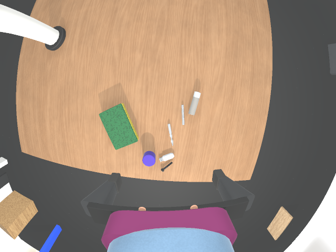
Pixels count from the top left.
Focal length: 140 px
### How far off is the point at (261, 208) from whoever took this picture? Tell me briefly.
Looks like 1500 mm.

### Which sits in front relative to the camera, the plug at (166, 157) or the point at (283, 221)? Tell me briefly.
The plug at (166, 157) is closest.

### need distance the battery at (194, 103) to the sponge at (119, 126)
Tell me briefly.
My estimate is 216 mm.

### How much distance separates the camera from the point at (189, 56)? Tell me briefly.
372 mm from the camera.

